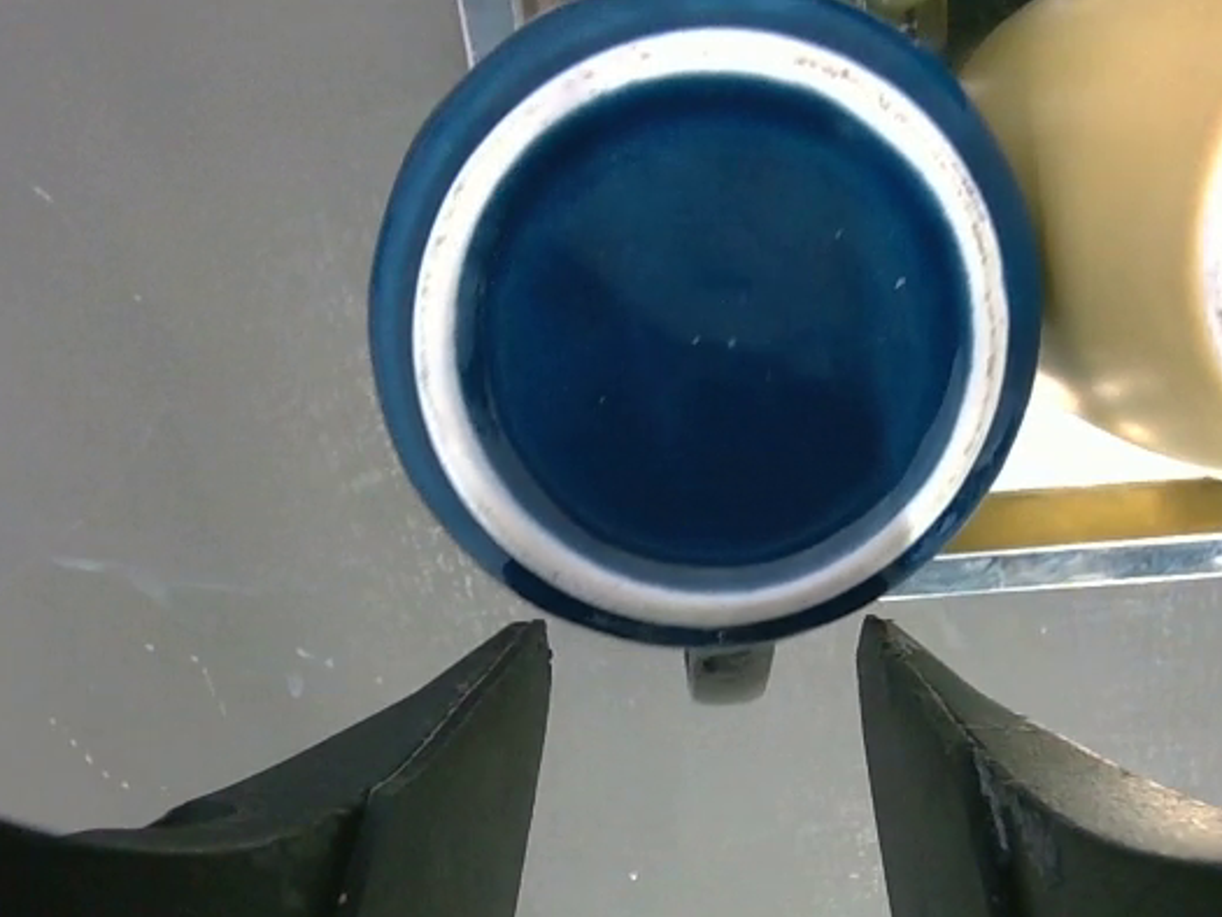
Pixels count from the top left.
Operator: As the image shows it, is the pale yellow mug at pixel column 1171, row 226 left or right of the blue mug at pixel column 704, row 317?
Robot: Right.
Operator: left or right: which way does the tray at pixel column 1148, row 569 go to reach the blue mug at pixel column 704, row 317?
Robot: Left.
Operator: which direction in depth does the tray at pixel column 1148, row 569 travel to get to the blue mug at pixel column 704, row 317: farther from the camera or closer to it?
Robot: Closer.
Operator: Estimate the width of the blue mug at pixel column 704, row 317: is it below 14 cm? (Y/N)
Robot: Y.
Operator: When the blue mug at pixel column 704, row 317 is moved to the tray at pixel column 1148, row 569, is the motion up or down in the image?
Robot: Down.
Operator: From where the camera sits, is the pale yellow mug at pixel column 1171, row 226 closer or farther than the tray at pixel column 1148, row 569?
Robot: Closer.
